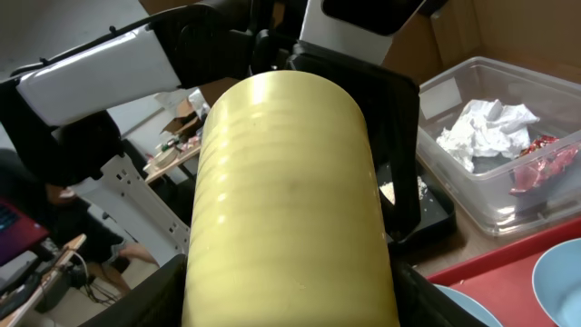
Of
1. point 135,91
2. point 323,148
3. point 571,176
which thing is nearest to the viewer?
point 323,148

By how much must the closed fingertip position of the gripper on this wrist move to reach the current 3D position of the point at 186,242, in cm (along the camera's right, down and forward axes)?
(-15.1, 8.6, 34.6)

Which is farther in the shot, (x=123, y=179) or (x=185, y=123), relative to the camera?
(x=185, y=123)

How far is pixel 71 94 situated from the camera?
10.92 inches

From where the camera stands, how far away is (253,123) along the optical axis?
93 millimetres

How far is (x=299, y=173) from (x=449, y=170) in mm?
448

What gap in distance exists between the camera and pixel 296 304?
66mm

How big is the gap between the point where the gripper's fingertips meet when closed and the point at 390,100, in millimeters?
99

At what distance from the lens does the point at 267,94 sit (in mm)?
99

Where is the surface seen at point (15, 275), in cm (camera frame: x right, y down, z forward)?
(-133.3, 55.5, 143.3)

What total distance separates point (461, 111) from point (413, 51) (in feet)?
0.92

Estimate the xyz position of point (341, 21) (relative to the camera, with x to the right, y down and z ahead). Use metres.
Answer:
(0.027, -0.069, 0.144)

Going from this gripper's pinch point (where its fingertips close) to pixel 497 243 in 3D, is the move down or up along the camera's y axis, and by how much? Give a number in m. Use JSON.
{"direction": "down", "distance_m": 0.074}

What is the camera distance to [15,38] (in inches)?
98.03

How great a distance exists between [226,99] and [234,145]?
2.4 centimetres

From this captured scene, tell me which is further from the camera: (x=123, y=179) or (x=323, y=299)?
(x=123, y=179)

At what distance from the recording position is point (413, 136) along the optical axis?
0.14 metres

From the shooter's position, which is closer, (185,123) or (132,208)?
(132,208)

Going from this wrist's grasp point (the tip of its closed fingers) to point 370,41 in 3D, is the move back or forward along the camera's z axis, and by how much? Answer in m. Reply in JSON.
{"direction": "forward", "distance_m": 0.054}

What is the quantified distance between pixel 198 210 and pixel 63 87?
273 mm

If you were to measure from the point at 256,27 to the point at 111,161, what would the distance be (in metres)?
0.27

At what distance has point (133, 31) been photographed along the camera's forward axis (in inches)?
9.20

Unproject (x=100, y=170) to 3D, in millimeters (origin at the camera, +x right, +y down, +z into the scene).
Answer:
(-225, 9, 352)

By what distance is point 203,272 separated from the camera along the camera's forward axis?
0.250ft

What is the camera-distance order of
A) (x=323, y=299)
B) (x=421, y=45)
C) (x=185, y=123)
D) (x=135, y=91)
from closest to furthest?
(x=323, y=299) → (x=135, y=91) → (x=421, y=45) → (x=185, y=123)

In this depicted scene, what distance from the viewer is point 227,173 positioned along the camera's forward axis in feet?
0.29

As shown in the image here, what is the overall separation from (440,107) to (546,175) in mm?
296
